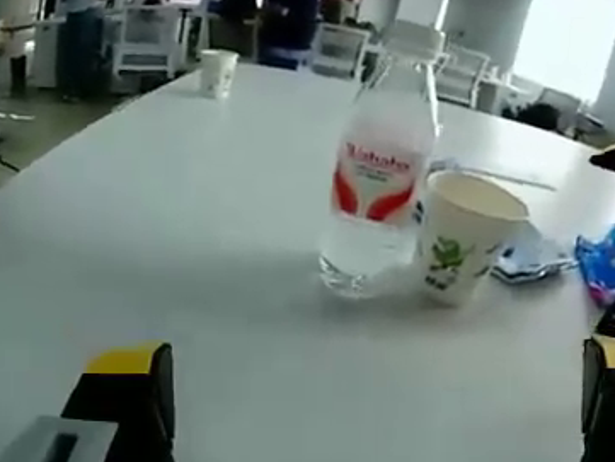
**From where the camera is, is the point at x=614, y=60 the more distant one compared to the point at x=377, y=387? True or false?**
True.

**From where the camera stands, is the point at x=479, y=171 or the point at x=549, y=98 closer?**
Pretty sure it's the point at x=479, y=171.

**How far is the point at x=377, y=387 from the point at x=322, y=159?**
The distance is about 0.32 meters.

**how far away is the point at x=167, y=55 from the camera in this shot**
Roughly 2.36 meters.

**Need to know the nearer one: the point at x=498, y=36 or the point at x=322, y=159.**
Looks like the point at x=322, y=159.

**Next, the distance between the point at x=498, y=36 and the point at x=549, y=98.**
They're about 2.24 meters apart.

